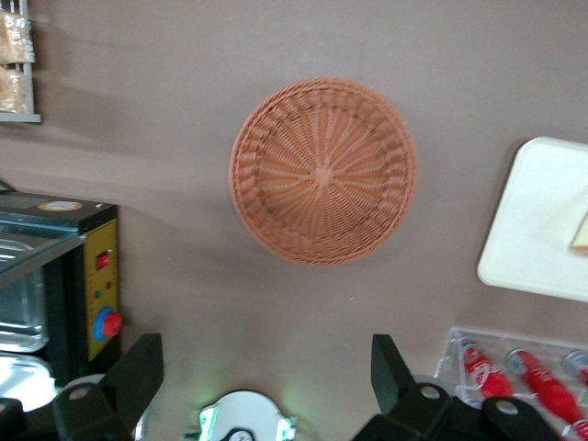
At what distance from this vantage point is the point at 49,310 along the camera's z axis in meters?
0.548

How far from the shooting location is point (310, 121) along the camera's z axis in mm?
575

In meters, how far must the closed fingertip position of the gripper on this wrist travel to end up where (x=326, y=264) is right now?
0.432

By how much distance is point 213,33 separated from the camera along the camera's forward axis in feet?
1.817

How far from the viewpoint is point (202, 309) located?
2.265ft

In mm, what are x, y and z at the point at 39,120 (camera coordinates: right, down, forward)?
(-428, -174, 590)

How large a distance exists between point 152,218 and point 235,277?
7.28 inches

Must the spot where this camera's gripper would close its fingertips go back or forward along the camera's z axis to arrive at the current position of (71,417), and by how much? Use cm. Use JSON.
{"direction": "back", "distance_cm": 7.0}

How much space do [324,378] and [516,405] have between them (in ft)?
2.256

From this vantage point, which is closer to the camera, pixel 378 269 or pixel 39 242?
pixel 39 242

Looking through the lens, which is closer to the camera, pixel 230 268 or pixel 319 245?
pixel 319 245

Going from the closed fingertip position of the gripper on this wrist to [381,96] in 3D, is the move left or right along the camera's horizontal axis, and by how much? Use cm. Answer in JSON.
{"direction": "right", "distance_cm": 13.8}

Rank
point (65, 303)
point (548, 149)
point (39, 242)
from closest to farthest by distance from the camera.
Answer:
point (39, 242) → point (65, 303) → point (548, 149)

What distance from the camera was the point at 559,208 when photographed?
0.612m

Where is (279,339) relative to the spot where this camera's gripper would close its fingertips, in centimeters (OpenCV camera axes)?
(-2.1, 17.4, 54.2)

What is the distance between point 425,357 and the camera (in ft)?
2.322

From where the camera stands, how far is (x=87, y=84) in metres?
0.581

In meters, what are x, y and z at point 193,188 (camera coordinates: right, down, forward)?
(-0.181, -0.064, 0.624)

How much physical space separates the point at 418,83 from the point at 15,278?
61.4cm

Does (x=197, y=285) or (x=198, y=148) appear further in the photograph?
(x=197, y=285)

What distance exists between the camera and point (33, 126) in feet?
1.974

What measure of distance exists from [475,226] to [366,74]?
0.324m

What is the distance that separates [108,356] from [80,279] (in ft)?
0.695

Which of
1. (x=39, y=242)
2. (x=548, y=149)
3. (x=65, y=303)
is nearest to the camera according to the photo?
(x=39, y=242)

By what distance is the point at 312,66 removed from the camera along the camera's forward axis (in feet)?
1.847

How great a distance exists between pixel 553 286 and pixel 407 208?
0.341 m

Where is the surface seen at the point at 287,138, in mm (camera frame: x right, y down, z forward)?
(-15, -142, 583)
